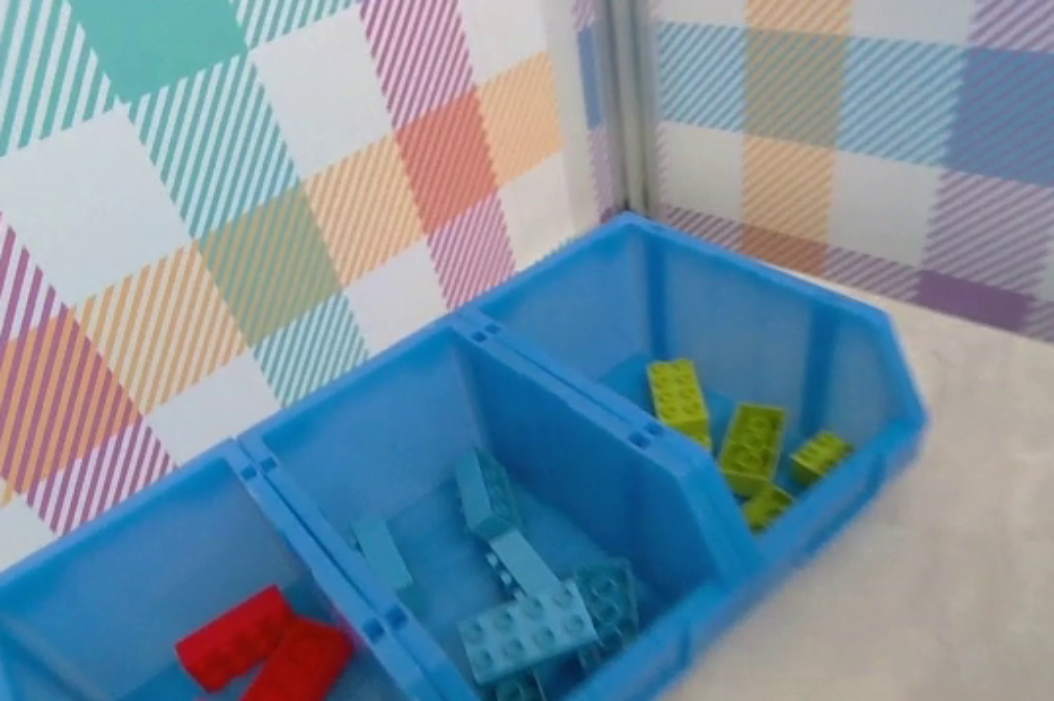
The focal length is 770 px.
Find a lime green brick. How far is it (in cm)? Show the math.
Location: (755, 429)
Opposite edges: (723, 441), (778, 457)
Span in pixels = √((778 − 723)² + (457 − 441)²) = 57 px
Physical span ≈ 3.5 cm
Depth = focal length × physical span ÷ span in pixels = 770 × 3.5 ÷ 57 = 47.3 cm
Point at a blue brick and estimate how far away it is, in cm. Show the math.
Location: (526, 633)
Opposite edges: (468, 654), (584, 610)
Span in pixels = √((584 − 468)² + (654 − 610)²) = 124 px
Physical span ≈ 6.1 cm
Depth = focal length × physical span ÷ span in pixels = 770 × 6.1 ÷ 124 = 37.9 cm
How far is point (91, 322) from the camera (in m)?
0.474
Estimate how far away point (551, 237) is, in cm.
75.5
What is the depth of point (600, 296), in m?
0.544
